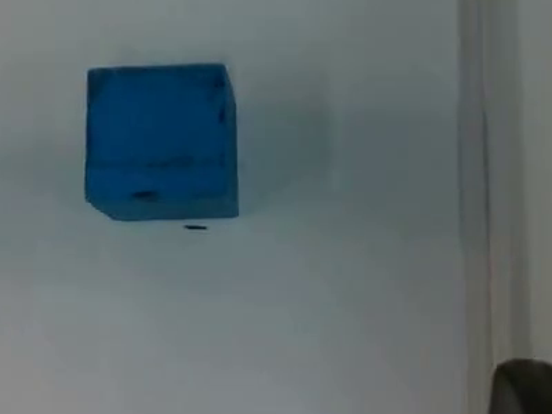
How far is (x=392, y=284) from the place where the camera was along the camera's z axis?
1.048 feet

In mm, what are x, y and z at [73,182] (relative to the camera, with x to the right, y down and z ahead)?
(-82, -10, 336)

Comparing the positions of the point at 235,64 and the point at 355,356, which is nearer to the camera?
the point at 355,356

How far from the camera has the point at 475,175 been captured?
32.9cm

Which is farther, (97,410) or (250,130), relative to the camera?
(250,130)

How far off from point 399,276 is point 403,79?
0.080 m

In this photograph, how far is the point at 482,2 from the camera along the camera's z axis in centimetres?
34.6

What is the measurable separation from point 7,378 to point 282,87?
6.17 inches

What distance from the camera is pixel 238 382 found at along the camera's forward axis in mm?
314

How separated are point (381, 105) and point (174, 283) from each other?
108 mm

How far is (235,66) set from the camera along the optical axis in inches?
13.53

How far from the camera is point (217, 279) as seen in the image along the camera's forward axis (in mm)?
323

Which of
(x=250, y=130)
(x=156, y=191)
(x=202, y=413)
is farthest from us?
(x=250, y=130)

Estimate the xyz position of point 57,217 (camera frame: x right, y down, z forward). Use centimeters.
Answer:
(-8.7, 0.4, 33.3)

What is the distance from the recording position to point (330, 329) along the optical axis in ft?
1.040

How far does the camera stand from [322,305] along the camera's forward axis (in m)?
0.319

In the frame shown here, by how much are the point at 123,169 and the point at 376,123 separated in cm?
10.7

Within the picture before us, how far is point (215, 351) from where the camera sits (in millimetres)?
317

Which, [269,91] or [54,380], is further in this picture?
[269,91]

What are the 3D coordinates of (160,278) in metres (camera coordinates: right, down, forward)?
(-0.045, 0.028, 0.325)

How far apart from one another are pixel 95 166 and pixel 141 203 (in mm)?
20

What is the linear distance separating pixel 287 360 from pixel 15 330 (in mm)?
106

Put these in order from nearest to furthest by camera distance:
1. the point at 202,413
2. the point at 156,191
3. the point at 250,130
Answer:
the point at 156,191, the point at 202,413, the point at 250,130
